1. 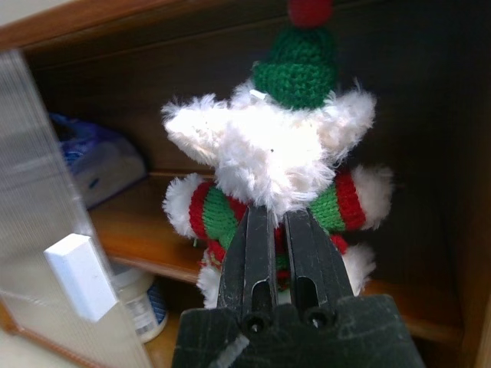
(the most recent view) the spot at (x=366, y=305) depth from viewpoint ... 2.5 inches.
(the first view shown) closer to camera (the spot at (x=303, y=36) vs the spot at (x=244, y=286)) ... The spot at (x=244, y=286).
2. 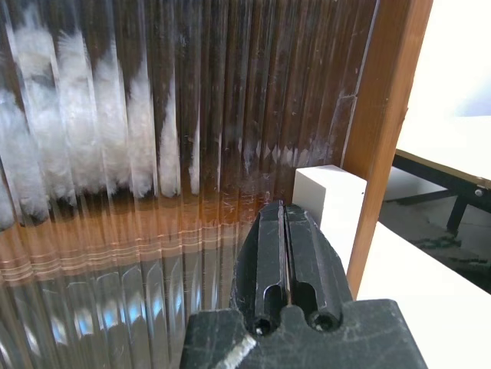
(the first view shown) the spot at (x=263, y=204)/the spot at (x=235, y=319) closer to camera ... The spot at (x=235, y=319).
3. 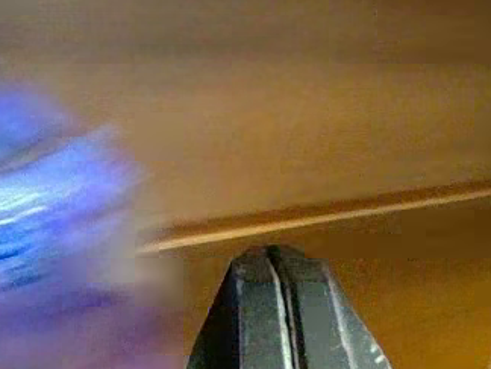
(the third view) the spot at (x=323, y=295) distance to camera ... 3.3 inches.
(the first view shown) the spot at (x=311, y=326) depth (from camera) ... 2.4 inches.
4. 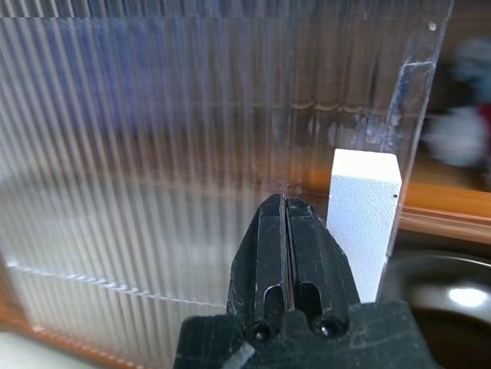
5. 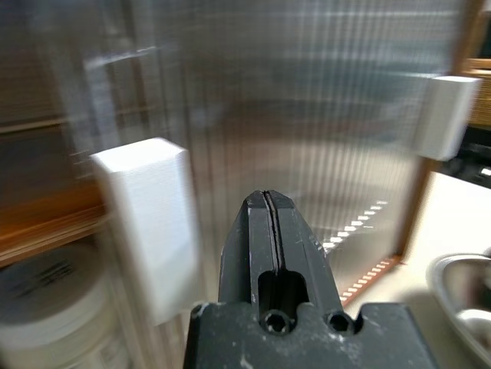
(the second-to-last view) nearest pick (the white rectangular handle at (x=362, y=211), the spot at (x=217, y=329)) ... The spot at (x=217, y=329).
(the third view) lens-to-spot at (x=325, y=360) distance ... 2.9 inches.
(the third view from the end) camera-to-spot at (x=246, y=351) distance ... 2.9 inches.
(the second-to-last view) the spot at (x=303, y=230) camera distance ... 3.6 inches.
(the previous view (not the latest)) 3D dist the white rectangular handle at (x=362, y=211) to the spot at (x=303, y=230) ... 0.9 inches.
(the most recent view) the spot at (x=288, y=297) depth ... 2.8 inches.
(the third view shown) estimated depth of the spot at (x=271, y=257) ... 3.7 inches.
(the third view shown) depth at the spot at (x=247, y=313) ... 3.2 inches.
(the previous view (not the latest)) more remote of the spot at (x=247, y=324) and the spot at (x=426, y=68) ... The spot at (x=426, y=68).
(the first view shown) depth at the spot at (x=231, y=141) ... 4.5 inches.
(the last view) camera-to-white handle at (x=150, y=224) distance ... 3.6 inches.
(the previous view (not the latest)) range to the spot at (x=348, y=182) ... 4.0 inches.
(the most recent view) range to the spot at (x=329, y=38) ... 5.3 inches.
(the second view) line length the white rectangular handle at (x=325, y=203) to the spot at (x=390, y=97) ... 1.9 inches.
